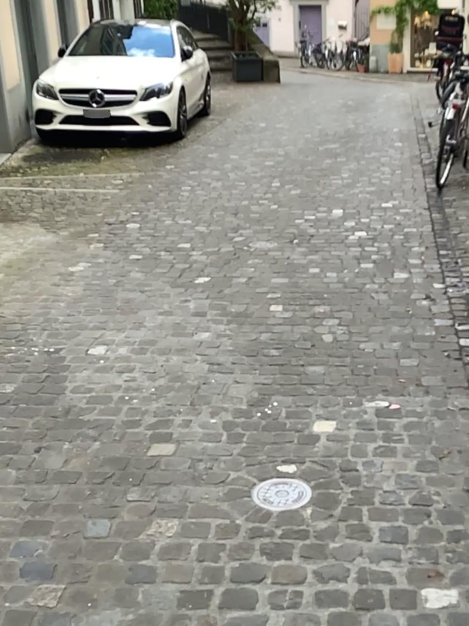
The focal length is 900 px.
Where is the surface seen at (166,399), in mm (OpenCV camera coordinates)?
(-269, 343, 3654)

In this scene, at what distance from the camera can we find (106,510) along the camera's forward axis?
2.89 metres

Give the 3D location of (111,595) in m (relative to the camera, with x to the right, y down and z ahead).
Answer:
(-0.33, 0.75, 2.48)

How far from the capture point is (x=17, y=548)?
271cm

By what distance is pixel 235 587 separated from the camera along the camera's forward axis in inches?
97.6

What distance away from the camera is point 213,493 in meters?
2.96

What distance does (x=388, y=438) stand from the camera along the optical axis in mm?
3260

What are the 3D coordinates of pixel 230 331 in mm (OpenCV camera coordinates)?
(-18, 85, 4309)

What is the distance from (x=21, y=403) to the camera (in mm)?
3681

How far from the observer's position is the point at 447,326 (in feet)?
13.8

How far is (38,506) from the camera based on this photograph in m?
2.93

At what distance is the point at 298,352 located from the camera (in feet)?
13.2
